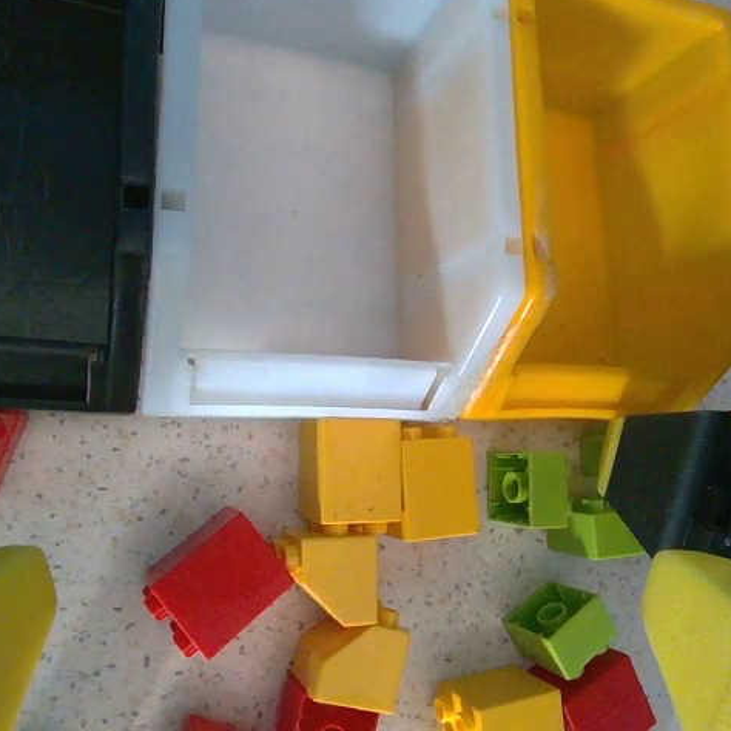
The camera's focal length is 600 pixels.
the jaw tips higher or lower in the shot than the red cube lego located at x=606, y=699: higher
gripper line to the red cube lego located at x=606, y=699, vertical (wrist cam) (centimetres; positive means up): -16.2
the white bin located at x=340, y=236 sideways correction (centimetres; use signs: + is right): -0.4
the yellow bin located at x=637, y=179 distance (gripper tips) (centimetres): 28.3
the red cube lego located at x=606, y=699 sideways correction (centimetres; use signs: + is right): 10.8
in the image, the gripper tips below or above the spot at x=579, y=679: above
